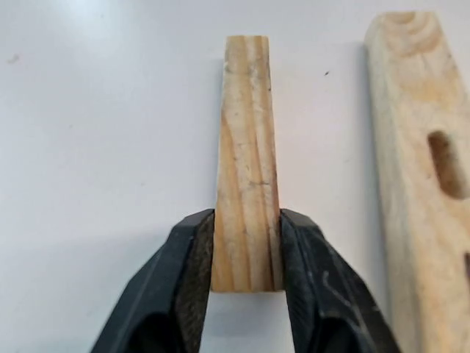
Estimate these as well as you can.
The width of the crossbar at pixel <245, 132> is 2.7 centimeters.
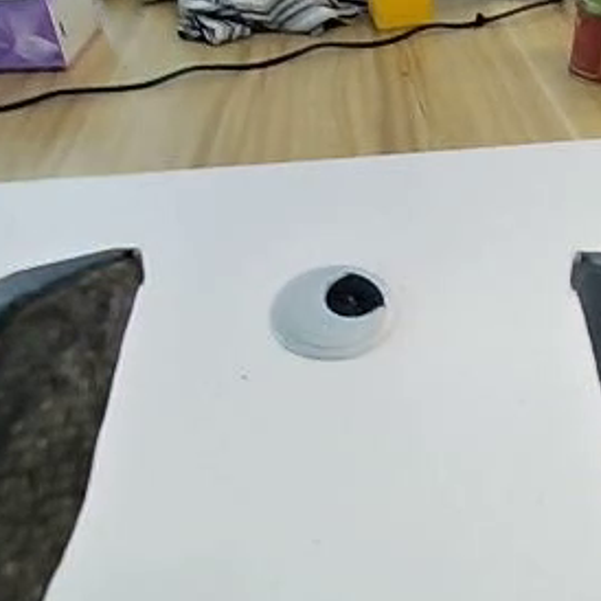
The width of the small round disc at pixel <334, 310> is 5.5 centimeters.
